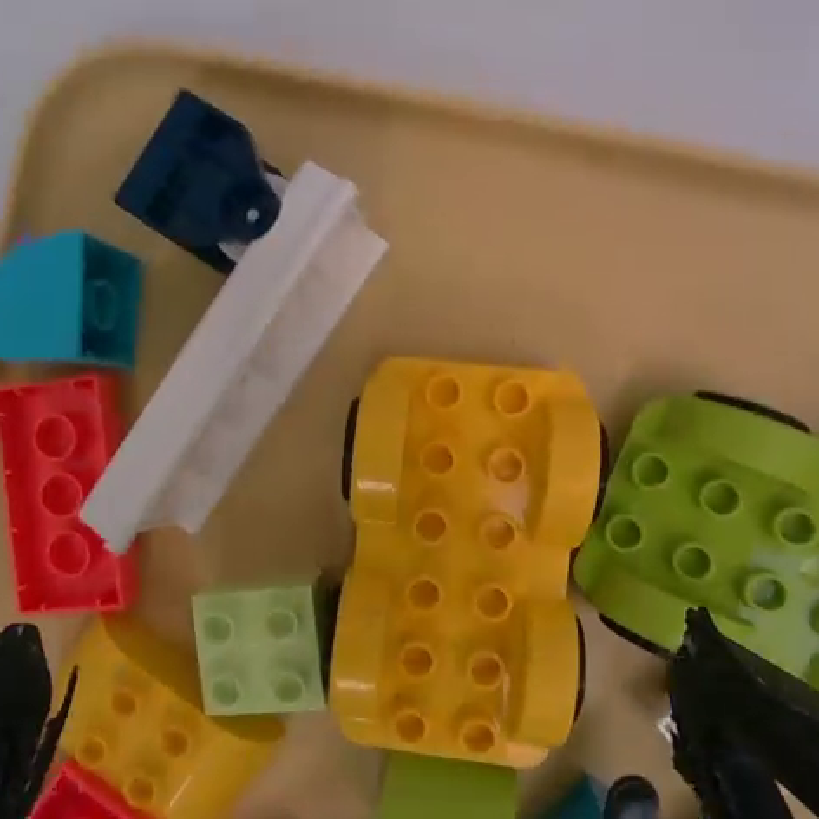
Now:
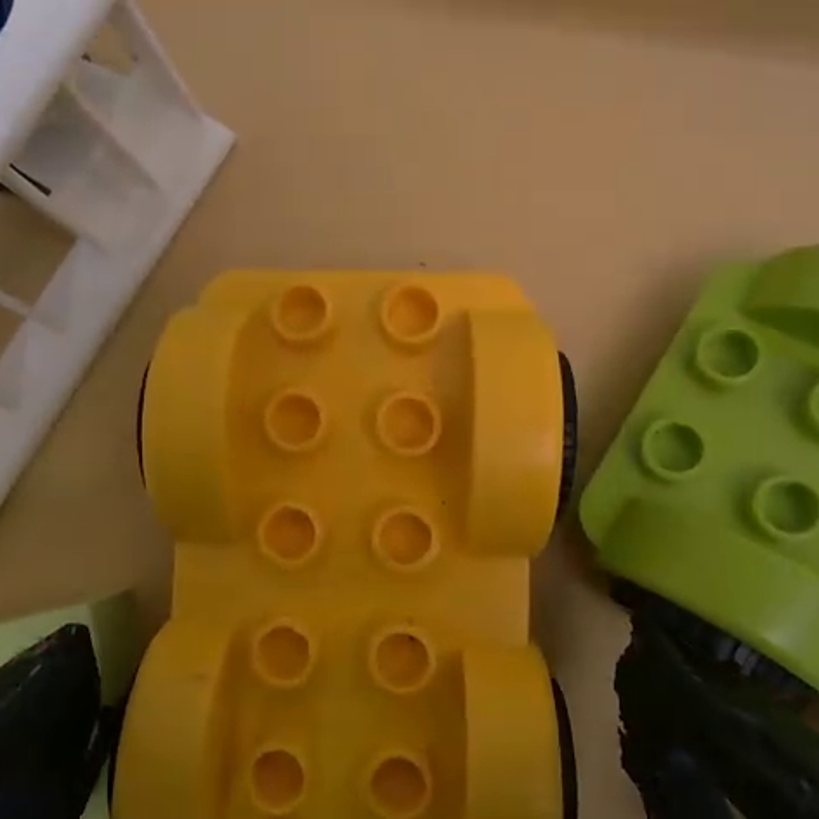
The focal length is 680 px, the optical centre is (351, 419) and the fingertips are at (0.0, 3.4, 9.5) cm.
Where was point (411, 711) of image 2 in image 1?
[496, 632]
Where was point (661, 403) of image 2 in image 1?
[617, 499]
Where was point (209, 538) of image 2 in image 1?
[384, 527]
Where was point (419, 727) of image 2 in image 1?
[499, 641]
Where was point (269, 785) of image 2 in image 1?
[411, 665]
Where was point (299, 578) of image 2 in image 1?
[435, 553]
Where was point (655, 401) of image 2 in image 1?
[613, 497]
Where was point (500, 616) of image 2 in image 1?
[551, 582]
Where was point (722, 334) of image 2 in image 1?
[646, 458]
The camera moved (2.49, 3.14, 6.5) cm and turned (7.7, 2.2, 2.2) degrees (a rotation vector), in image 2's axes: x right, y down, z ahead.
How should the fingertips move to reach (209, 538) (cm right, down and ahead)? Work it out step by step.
In image 1: (384, 527)
Lens distortion: small
Without the rotation = (384, 527) rotated by (-7.7, -2.2, -2.2) degrees = (364, 622)
Disparity in x = 364 - 209 = 155 px
Pixels from centre = 364 - 351 = 13 px
Depth = (focal length * move right - pixels from centre * move ahead) / disparity = (680 * 2.49 - 13 * 6.5) / 155 = (1693.2 - 84.5) / 155 = 1608.7 / 155 = 10.4 cm
Right of the camera = (x - centre x) * depth / focal length = (209 - 351) * 10.4 / 680 = -2.2 cm
Down from the camera = (y - centre y) * depth / focal length = (538 - 419) * 10.4 / 680 = 1.8 cm
From the fingertips = (right, down, depth) - fingertips = (-2.2, 1.8, 10.4) - (0.0, 3.4, 9.5) = (-2.2, -1.6, 0.9) cm
Would the fingertips close on that exact spot? no
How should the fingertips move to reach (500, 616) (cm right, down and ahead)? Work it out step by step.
In image 1: (551, 582)
Lens distortion: small
Without the rotation = (551, 582) rotated by (-7.7, -2.2, -2.2) degrees = (539, 672)
Disparity in y = 672 - 616 = 56 px
Pixels from centre = 672 - 419 = 253 px
Depth = (focal length * move down - pixels from centre * move ahead) / disparity = (680 * 3.14 - 253 * 6.5) / 56 = (2135.2 - 1644.5) / 56 = 490.7 / 56 = 8.8 cm
Right of the camera = (x - centre x) * depth / focal length = (500 - 351) * 8.8 / 680 = 1.9 cm
Down from the camera = (y - centre y) * depth / focal length = (616 - 419) * 8.8 / 680 = 2.5 cm
From the fingertips = (right, down, depth) - fingertips = (1.9, 2.5, 8.8) - (0.0, 3.4, 9.5) = (1.9, -0.9, -0.7) cm
Would the fingertips close on that exact spot? yes
